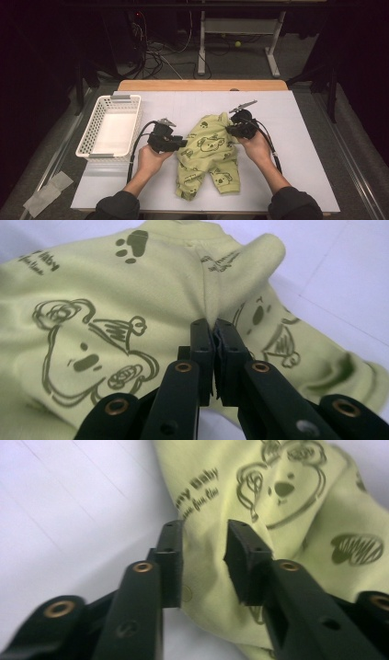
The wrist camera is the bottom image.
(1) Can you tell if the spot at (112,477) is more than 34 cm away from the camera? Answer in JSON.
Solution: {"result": false}
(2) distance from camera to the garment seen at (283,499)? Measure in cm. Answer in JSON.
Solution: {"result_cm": 16.3}
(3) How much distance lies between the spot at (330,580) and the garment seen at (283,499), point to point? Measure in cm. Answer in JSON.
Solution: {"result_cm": 7.3}
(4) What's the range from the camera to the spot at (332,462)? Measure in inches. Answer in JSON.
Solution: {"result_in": 6.6}
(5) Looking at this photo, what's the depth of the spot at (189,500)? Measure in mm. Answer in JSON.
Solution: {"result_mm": 133}
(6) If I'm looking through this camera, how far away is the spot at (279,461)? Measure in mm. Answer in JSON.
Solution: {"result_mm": 168}
